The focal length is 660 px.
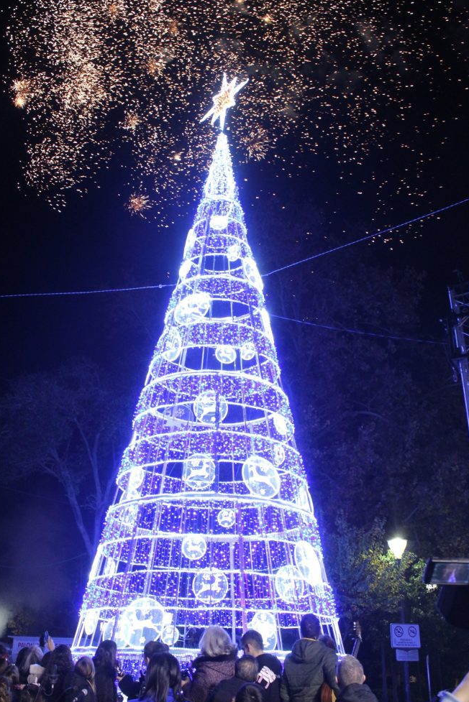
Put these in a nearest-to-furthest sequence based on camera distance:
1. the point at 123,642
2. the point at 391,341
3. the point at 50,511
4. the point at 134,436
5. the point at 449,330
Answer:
the point at 123,642 < the point at 134,436 < the point at 449,330 < the point at 391,341 < the point at 50,511

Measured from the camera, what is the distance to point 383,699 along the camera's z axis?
14.0 metres

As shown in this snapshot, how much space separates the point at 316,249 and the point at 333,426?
589cm

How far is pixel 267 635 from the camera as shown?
910 cm

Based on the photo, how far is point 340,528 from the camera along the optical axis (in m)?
16.6

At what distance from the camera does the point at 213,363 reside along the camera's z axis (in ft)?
68.8

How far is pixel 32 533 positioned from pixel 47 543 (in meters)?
0.78

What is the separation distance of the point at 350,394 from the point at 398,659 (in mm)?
10375

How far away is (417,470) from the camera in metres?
18.6

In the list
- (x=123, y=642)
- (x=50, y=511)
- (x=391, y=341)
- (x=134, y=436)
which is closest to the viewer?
(x=123, y=642)

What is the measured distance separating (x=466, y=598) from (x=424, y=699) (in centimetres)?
1428

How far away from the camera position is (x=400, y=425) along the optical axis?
744 inches

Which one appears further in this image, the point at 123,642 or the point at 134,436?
the point at 134,436

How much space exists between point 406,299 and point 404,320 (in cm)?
79

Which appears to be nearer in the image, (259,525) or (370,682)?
(259,525)

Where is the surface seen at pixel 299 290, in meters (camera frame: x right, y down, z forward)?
(2.03, -1.89, 20.73)

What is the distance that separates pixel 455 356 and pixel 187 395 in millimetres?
5651

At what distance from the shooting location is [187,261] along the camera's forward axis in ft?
38.1

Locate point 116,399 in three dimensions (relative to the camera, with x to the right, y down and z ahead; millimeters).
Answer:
(-3904, 1590, 21817)

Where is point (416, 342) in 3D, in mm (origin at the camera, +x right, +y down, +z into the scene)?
(5610, -267, 20553)

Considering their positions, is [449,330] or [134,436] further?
[449,330]

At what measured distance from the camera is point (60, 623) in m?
24.3

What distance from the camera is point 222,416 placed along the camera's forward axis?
33.7ft
